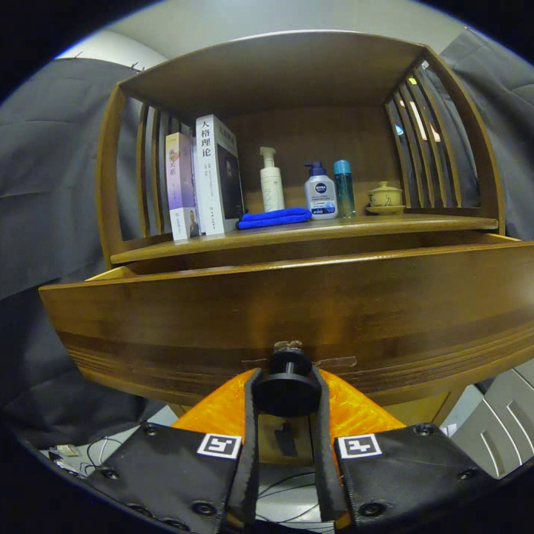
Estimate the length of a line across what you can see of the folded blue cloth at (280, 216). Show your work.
Real span ≈ 13.5 cm
Opposite edges: (239, 222), (312, 213)
Span in the image = √((312 - 239)² + (222 - 213)²) = 74 px
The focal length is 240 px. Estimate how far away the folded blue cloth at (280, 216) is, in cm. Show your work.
Depth = focal length × real span / span in the image = 240 × 13.5 / 74 = 43.8 cm
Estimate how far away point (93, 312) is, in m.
0.149
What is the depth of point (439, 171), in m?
0.340
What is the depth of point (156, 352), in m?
0.156
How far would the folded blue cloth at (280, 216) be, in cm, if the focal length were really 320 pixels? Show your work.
Depth = focal length × real span / span in the image = 320 × 13.5 / 74 = 58.4 cm
